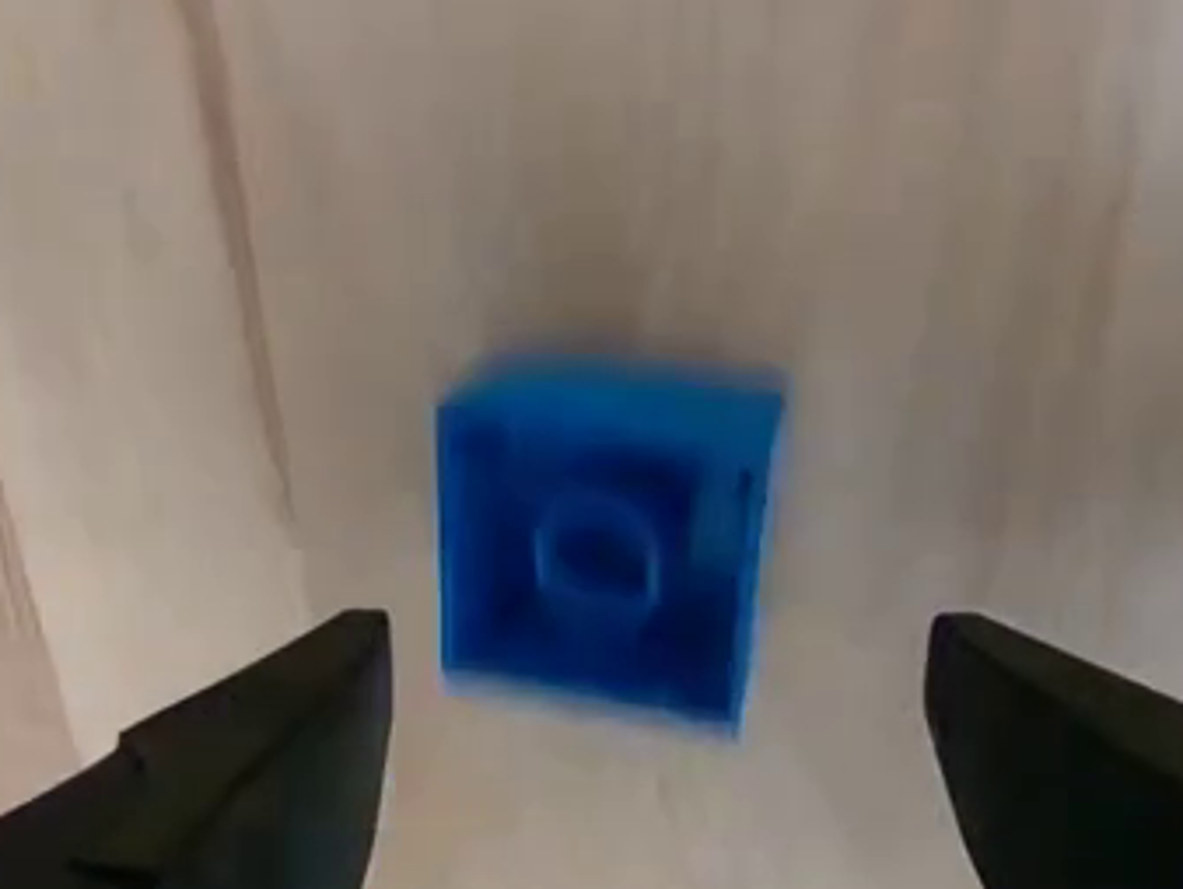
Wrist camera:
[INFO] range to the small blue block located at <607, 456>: 0.112 m.
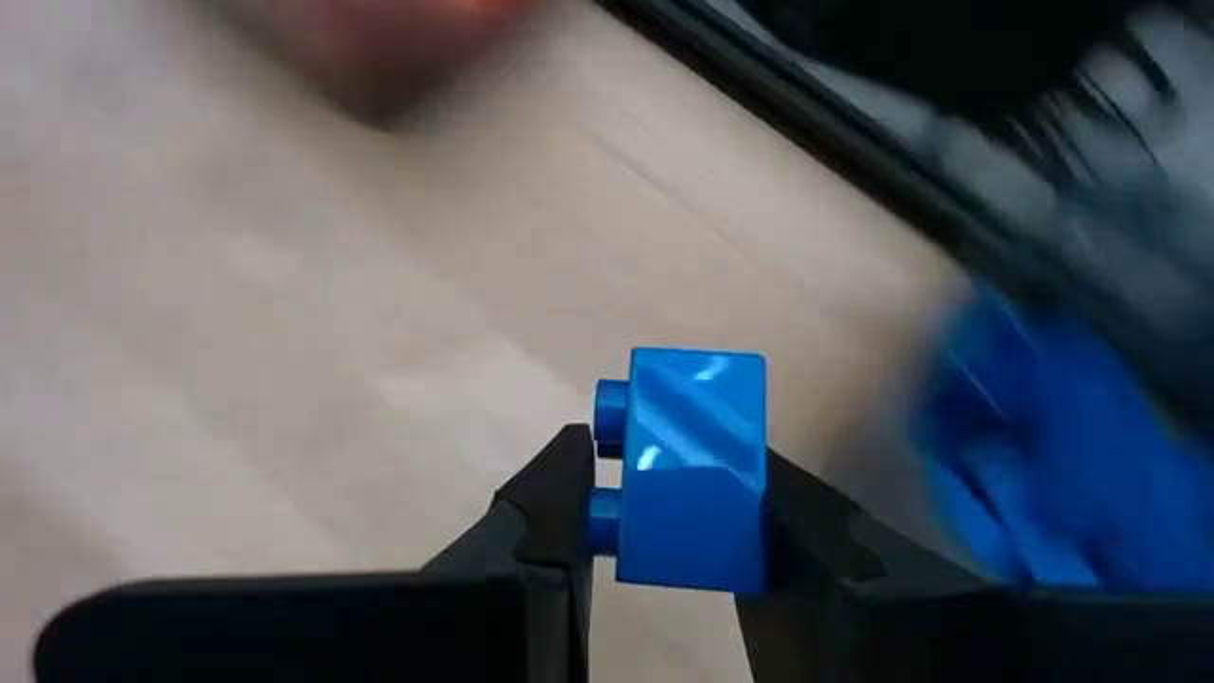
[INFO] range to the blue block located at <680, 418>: 0.081 m.
